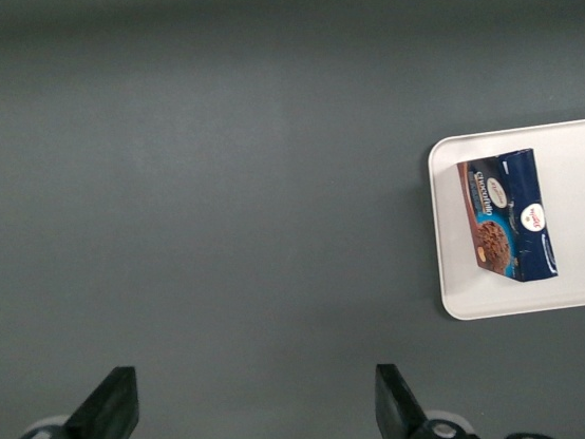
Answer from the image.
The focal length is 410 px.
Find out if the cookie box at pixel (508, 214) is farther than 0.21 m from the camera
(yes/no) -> yes
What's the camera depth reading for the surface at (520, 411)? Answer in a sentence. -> The camera depth at the surface at (520, 411) is 0.577 m.
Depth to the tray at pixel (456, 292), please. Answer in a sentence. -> From where the picture was taken, the tray at pixel (456, 292) is about 0.572 m away.
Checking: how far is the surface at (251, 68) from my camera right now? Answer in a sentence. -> Along the camera's viewing axis, the surface at (251, 68) is 0.550 m out.
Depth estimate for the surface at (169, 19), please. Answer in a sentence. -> The distance from the camera to the surface at (169, 19) is 0.546 m.
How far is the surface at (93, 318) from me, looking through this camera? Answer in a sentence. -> The distance from the camera to the surface at (93, 318) is 0.567 m.
